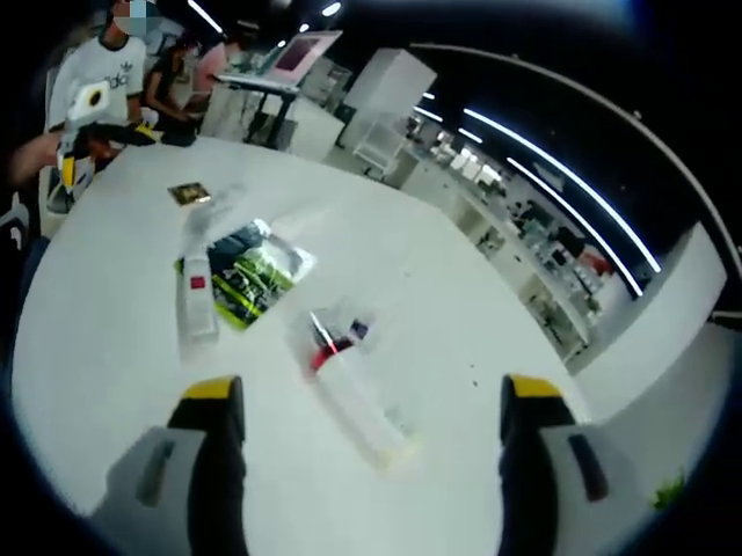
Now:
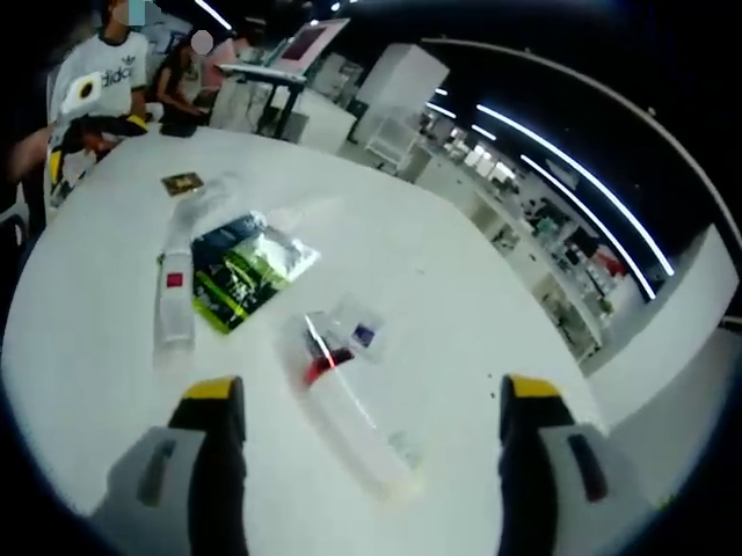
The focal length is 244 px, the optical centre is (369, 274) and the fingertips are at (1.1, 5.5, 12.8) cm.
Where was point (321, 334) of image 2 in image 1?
[325, 327]
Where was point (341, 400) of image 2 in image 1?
[345, 381]
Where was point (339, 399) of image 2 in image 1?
[343, 380]
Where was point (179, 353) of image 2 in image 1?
[207, 346]
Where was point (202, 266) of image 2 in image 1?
[217, 271]
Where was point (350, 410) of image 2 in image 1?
[353, 390]
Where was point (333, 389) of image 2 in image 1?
[338, 372]
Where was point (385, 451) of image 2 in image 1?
[382, 425]
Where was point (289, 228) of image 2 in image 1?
[290, 236]
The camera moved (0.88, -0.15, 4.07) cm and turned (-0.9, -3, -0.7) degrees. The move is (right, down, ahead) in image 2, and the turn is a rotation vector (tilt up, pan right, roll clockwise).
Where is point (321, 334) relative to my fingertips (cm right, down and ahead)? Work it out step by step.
In image 1: (325, 327)
Lens distortion: small
With the camera's turn undone = (325, 327) rotated by (0.9, 3, 0.7) degrees = (338, 322)
Disparity in x = 338 - 321 = 17 px
Pixels from centre = 338 - 369 = -31 px
Depth = (focal length * move right - pixels from centre * move ahead) / disparity = (244 * 0.88 - (-31) * 4.07) / 17 = (214.72 - (-126.17)) / 17 = 340.89 / 17 = 20.1 cm
Right of the camera ~ -4.1 cm
Down from the camera ~ 5.2 cm
Offset = (right, down, depth) - fingertips = (-4.1, 5.2, 20.1) - (1.1, 5.5, 12.8) = (-5.2, -0.3, 7.3) cm
Between the fingers? no
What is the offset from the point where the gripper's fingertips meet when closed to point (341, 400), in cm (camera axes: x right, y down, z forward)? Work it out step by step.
In image 1: (345, 381)
Lens distortion: too large to triangulate
Depth by eye ~ 16.2 cm
Right of the camera ~ -2.1 cm
Down from the camera ~ 9.3 cm
Offset = (right, down, depth) - fingertips = (-2.1, 9.3, 16.2) - (1.1, 5.5, 12.8) = (-3.2, 3.8, 3.4) cm
Between the fingers? no
